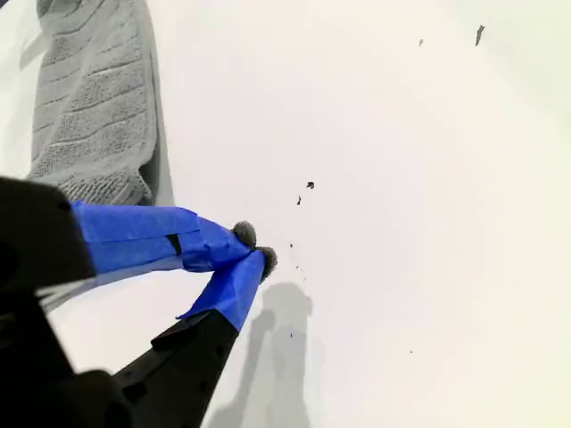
What depth would a depth sensor at the camera report for point (384, 355)?
about 13.1 cm
I'm checking: point (326, 273) further than 30 cm from the camera? (yes/no)
no
I want to know how far point (503, 279) is from the camera.
about 12.1 cm
Between point (384, 355) and point (236, 386), what's the distance?
about 6.0 cm
Q: distance between point (503, 279) and point (111, 349)?
about 17.8 cm
How far is it from point (326, 273) over to point (416, 234)?
about 3.6 cm
Estimate the distance from the camera to point (111, 349).
about 20.1 cm
